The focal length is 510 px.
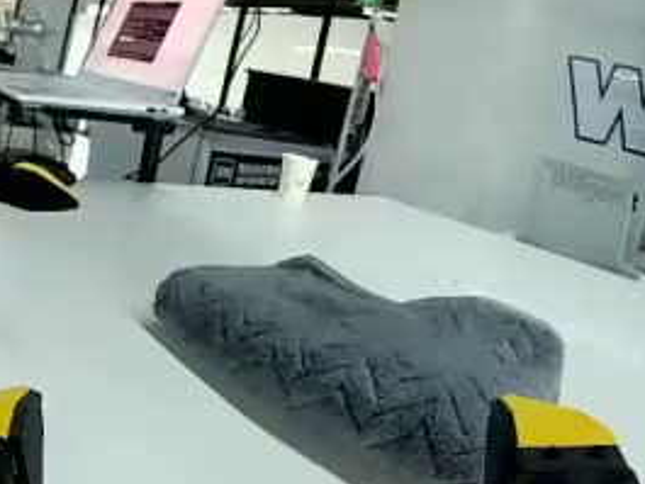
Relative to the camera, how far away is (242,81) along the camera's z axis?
4463 millimetres

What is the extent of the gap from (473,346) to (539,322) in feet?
0.20

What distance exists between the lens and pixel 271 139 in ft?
8.83

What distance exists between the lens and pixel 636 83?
2.31m

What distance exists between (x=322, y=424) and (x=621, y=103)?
2.78 meters

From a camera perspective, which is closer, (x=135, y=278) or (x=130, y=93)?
(x=135, y=278)

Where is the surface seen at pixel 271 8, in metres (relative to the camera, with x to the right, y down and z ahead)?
(-0.424, -2.079, 4.244)

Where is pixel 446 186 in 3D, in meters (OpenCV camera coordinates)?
(0.682, -0.291, 2.752)

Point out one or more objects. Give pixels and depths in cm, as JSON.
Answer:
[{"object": "laptop", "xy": [149, 25], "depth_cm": 78.0}, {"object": "towel", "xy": [361, 361], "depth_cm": 26.5}]

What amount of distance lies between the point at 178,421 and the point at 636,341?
584 millimetres

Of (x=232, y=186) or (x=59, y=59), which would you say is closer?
(x=232, y=186)

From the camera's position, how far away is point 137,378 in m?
0.28

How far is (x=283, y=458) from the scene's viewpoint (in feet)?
0.81

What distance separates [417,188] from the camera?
2842 mm

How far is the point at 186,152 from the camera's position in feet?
8.00

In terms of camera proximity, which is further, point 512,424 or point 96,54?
point 96,54

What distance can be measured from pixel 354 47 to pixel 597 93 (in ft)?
6.55

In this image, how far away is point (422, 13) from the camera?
2.73 meters
